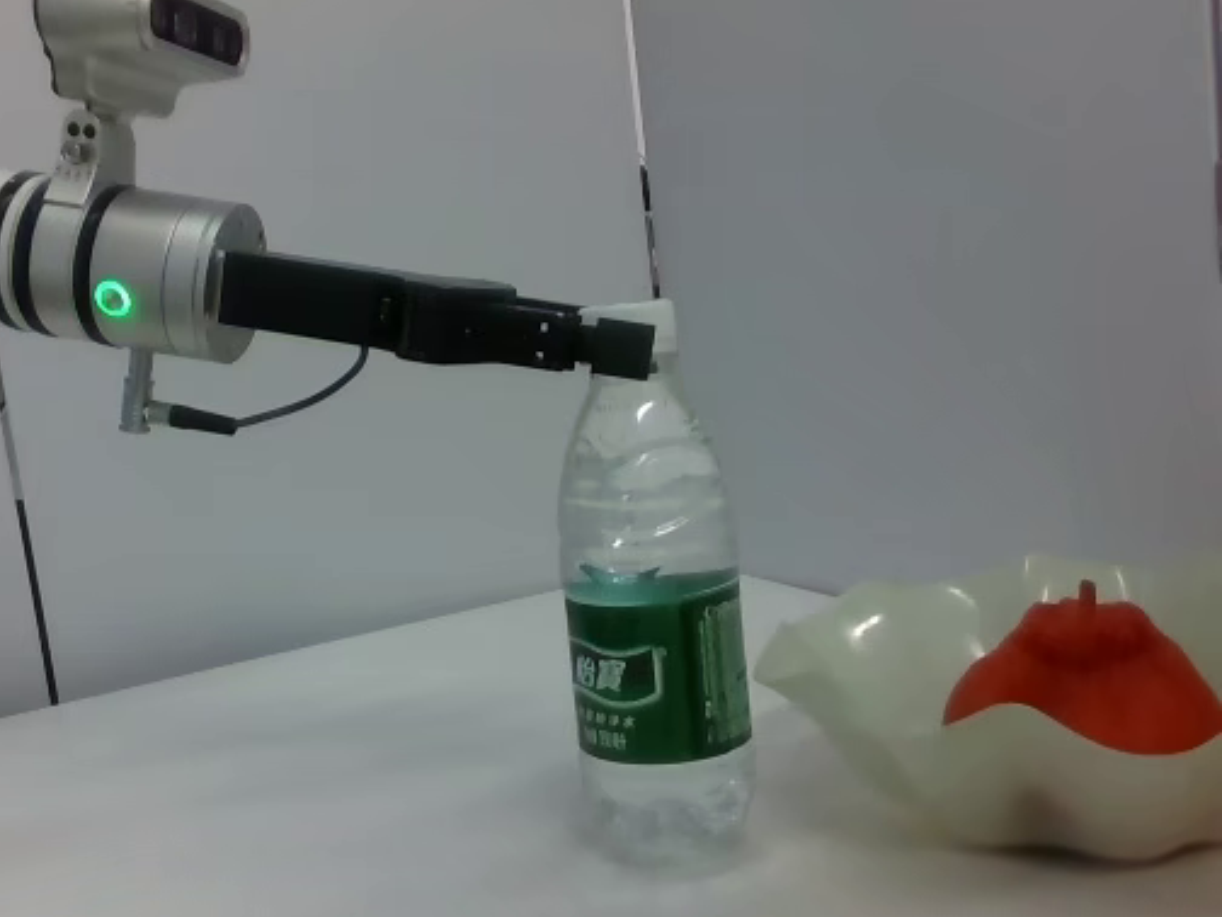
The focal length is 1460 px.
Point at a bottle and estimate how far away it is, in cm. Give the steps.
Position in the image: (648, 539)
Edge pixels: (627, 304), (675, 864)
Size in the image = sqrt((675 - 627)**2 + (864 - 304)**2) = 562 px
Real size ~ 18.4 cm
Depth = focal length * real size / size in the image = 1460 * 18.4 / 562 = 47.8 cm
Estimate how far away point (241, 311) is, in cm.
48.5
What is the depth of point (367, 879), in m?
0.52
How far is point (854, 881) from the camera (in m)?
0.47
